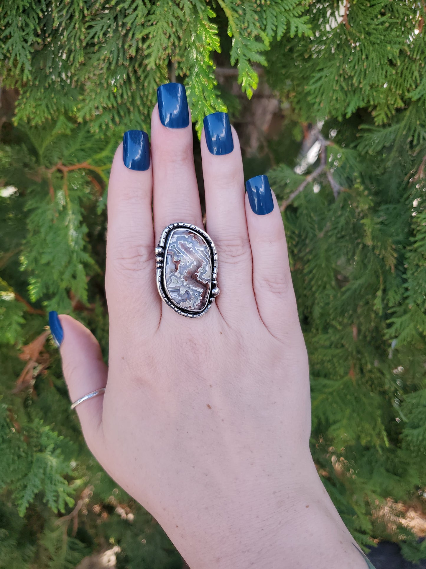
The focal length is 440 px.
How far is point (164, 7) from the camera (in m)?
0.17
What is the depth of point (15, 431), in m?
0.23
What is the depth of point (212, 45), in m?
0.16
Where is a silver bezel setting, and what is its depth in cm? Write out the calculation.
Location: (161, 268)
Endpoints: (175, 222), (196, 317)
Size in pixels = √((196 − 175)² + (317 − 222)²) = 97 px
Real size ≈ 3.8 cm
Distance from the camera = focal length × real size / size in pixels = 440 × 3.8 / 97 = 17.2 cm
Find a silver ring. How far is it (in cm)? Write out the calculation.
Location: (187, 270)
Endpoints: (180, 222), (193, 317)
Size in pixels = √((193 − 180)² + (317 − 222)²) = 96 px
Real size ≈ 3.8 cm
Distance from the camera = focal length × real size / size in pixels = 440 × 3.8 / 96 = 17.4 cm
